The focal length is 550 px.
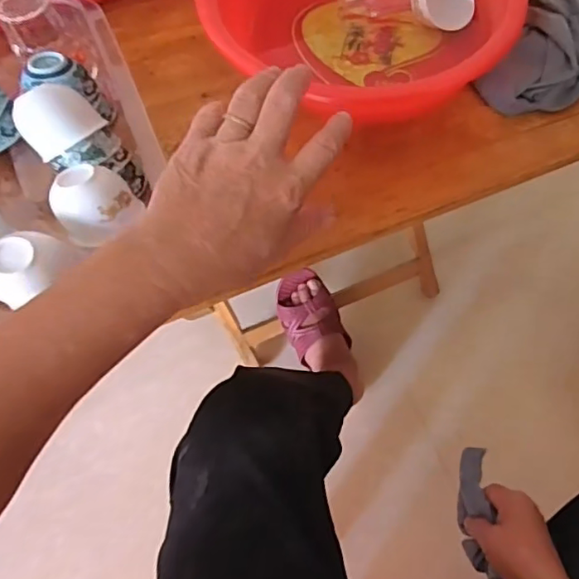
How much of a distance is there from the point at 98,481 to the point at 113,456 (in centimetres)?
4.0

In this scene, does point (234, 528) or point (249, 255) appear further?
point (234, 528)

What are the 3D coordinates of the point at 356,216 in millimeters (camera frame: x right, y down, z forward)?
(59, -60, 446)

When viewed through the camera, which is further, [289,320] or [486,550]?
[289,320]

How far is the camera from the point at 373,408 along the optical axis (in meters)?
0.929

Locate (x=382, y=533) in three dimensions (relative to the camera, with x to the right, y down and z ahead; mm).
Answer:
(145, 363, 804)

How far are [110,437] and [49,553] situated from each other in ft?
0.584

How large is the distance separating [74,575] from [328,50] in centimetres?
82.2

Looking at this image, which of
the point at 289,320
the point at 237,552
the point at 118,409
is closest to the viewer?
the point at 237,552

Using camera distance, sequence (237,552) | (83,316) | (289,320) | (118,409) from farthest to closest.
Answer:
(118,409) > (289,320) > (237,552) > (83,316)

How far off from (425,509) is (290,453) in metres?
0.415

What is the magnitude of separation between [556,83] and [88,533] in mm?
907

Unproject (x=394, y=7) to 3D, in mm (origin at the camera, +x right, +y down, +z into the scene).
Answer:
(102, -263, 501)

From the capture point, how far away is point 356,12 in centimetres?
50.7

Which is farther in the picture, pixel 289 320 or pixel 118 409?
pixel 118 409

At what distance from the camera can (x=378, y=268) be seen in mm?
1028

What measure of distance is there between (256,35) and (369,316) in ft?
1.969

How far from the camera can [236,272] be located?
322 millimetres

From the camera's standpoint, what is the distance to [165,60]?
56.2 cm

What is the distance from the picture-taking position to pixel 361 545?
2.632 ft

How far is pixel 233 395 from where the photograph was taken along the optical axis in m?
0.504

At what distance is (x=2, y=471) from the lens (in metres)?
0.300

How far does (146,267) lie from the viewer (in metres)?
0.307
